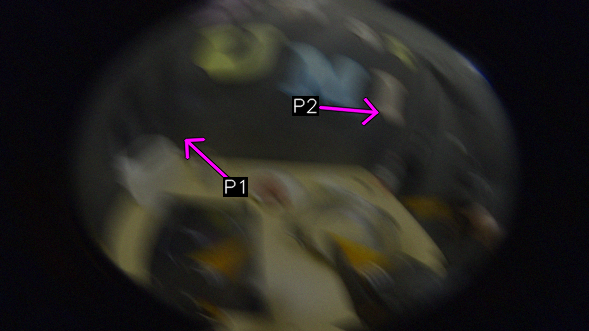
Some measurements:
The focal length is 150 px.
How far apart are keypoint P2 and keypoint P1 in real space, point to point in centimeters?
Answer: 95.2
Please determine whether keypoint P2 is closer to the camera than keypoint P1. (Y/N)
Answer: N.
